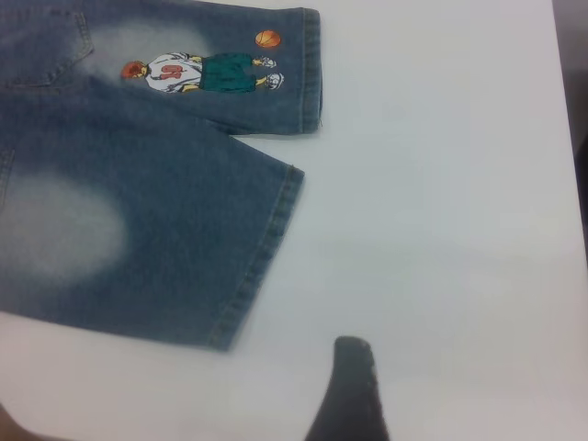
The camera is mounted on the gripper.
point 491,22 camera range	0.615 m
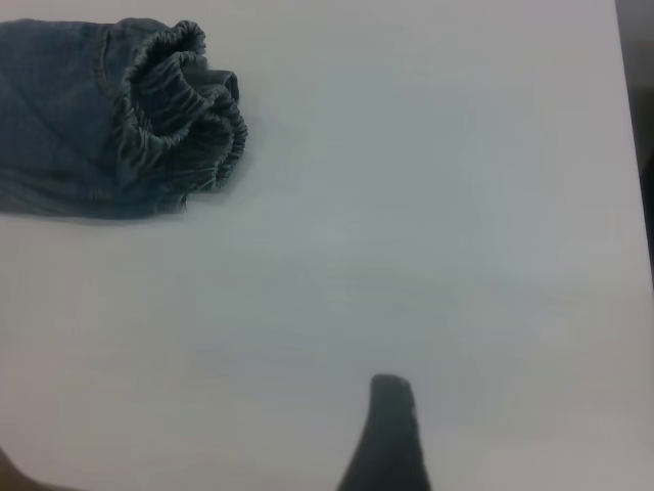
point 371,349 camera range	0.435 m
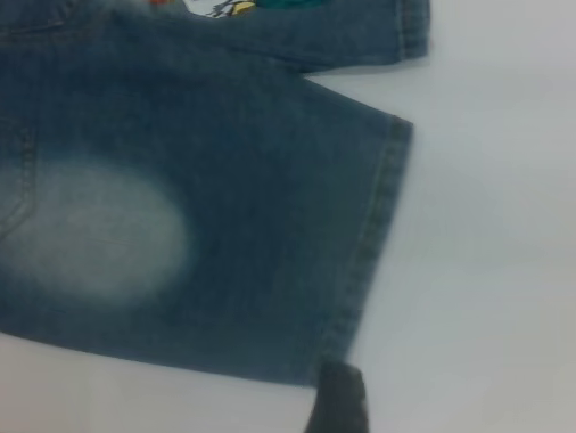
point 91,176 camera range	0.482 m
